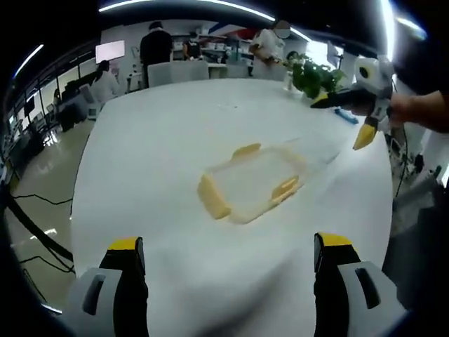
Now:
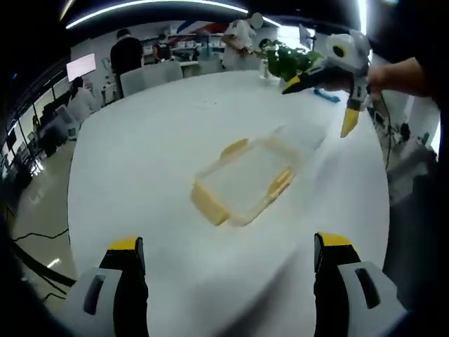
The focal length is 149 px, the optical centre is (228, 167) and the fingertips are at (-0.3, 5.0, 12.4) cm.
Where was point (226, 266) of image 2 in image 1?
[219, 259]
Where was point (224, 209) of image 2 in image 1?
[225, 205]
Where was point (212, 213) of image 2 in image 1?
[214, 207]
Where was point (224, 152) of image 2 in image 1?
[235, 153]
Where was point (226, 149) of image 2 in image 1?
[238, 150]
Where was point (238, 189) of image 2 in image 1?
[244, 190]
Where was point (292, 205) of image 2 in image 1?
[295, 212]
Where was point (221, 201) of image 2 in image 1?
[225, 198]
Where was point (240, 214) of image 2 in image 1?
[241, 213]
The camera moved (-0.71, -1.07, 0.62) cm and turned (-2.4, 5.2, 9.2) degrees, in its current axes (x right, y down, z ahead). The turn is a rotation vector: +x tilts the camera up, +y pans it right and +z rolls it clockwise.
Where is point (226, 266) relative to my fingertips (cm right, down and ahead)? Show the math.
Match in image 1: (219, 259)
Lens distortion: too large to triangulate
Depth ~ 14.0 cm
Right of the camera ~ -0.3 cm
Down from the camera ~ 11.0 cm
Offset = (right, down, depth) - fingertips = (-0.3, 11.0, 14.0) - (-0.3, 5.0, 12.4) = (0.0, 6.0, 1.6) cm
Between the fingers? no
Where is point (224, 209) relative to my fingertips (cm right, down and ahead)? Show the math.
Match in image 1: (225, 205)
Lens distortion: small
Corrected for the turn = (225, 205) rotated by (2.4, -5.2, -9.2) degrees = (217, 200)
Disparity in y = 200 - 209 = -9 px, too small to triangulate
Depth ~ 17.8 cm
Right of the camera = (x - centre x) * depth / focal length = (224 - 228) * 17.8 / 149 = -0.5 cm
Down from the camera = (y - centre y) * depth / focal length = (209 - 167) * 17.8 / 149 = 5.0 cm
Offset = (right, down, depth) - fingertips = (-0.5, 5.0, 17.8) - (-0.3, 5.0, 12.4) = (-0.2, 0.0, 5.4) cm
Between the fingers? no
